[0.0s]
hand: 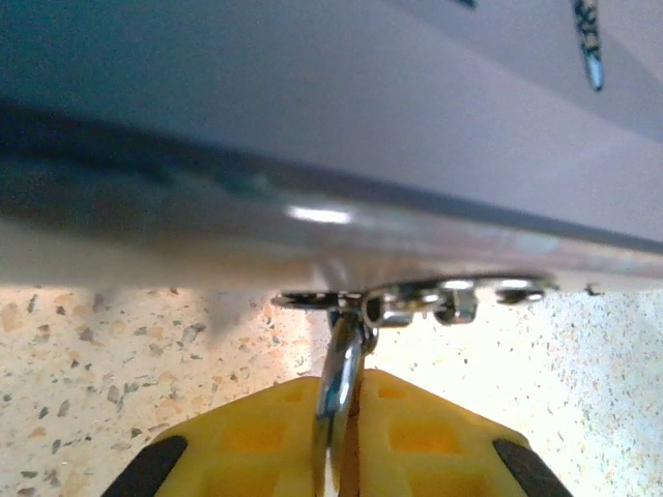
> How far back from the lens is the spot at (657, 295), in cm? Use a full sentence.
The depth of the spot at (657, 295) is 26.7 cm.
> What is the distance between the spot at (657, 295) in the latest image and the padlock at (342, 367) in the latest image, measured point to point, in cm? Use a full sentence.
Going straight from the spot at (657, 295) in the latest image to the padlock at (342, 367) in the latest image covers 29.3 cm.
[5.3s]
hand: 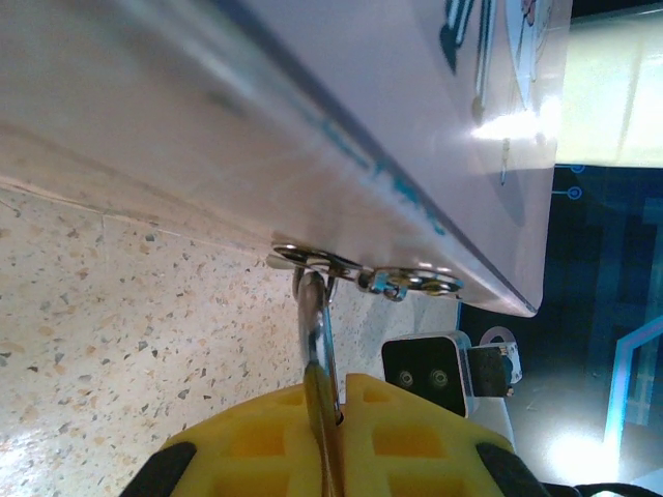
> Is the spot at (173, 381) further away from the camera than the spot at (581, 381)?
no
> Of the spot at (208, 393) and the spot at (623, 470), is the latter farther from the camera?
yes
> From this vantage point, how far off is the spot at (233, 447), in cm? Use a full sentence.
In camera coordinates, the spot at (233, 447) has a depth of 6.1 cm.
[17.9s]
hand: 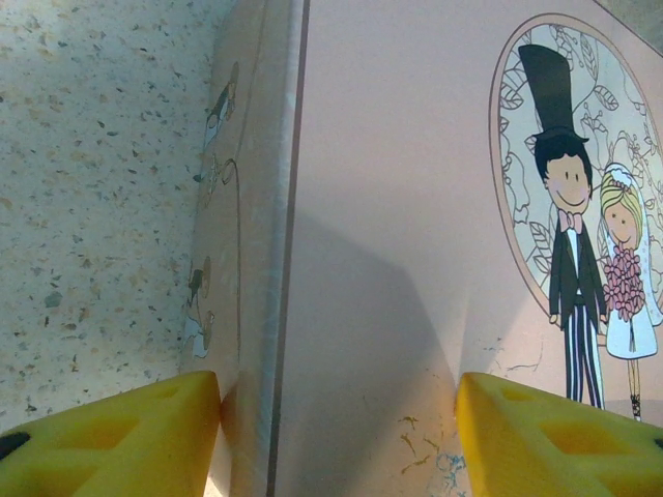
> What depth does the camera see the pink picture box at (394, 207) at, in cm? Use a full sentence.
The z-distance from the camera to the pink picture box at (394, 207) is 9.3 cm.
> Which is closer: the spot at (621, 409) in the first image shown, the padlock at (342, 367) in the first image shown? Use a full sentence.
In the depth comparison of the spot at (621, 409) in the first image shown and the padlock at (342, 367) in the first image shown, the closer one is the padlock at (342, 367) in the first image shown.
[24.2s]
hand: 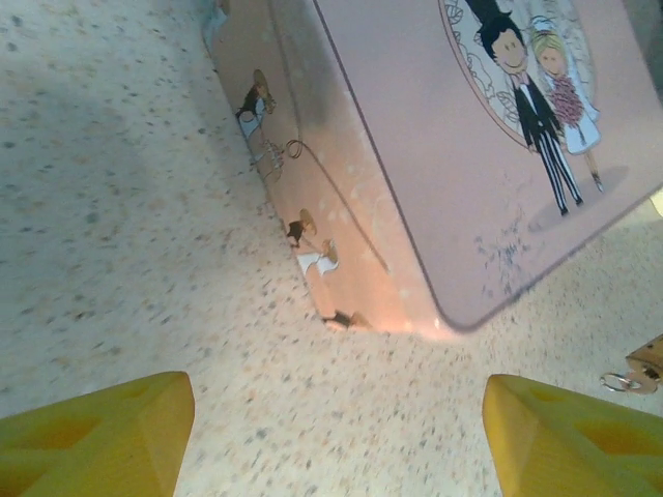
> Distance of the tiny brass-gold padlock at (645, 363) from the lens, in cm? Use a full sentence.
The depth of the tiny brass-gold padlock at (645, 363) is 20.4 cm.
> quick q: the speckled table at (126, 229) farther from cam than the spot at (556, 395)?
yes
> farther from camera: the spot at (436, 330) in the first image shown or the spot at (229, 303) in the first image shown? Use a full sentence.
Of the spot at (436, 330) in the first image shown and the spot at (229, 303) in the first image shown, the camera is farther from the spot at (436, 330) in the first image shown.
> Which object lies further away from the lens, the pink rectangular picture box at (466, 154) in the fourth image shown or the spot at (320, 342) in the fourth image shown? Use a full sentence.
Of the pink rectangular picture box at (466, 154) in the fourth image shown and the spot at (320, 342) in the fourth image shown, the more remote from the camera is the spot at (320, 342) in the fourth image shown.
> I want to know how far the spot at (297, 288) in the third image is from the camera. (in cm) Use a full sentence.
Seen from the camera, the spot at (297, 288) in the third image lies at a depth of 7.9 cm.
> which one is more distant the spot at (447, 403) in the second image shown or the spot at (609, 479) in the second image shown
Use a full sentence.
Of the spot at (447, 403) in the second image shown and the spot at (609, 479) in the second image shown, the one with the larger depth is the spot at (609, 479) in the second image shown.
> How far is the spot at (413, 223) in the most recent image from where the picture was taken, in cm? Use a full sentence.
In camera coordinates, the spot at (413, 223) in the most recent image has a depth of 13.3 cm.
